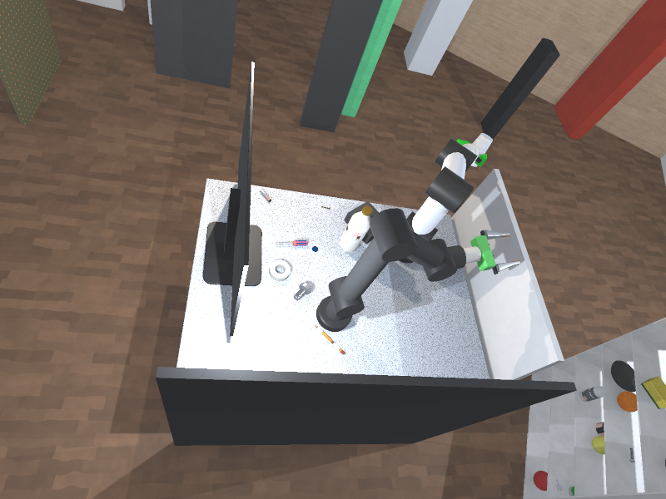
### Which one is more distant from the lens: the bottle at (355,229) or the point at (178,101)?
The point at (178,101).

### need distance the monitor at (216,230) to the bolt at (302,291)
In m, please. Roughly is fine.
About 0.3 m.

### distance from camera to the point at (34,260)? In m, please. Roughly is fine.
About 1.7 m.

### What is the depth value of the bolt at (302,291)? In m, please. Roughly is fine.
About 1.2 m.

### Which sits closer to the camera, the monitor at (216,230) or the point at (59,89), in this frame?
The monitor at (216,230).

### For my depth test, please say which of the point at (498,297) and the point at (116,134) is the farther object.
The point at (116,134).

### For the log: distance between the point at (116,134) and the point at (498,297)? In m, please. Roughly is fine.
About 2.0 m.

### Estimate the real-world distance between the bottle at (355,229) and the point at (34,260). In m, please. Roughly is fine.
About 1.4 m.

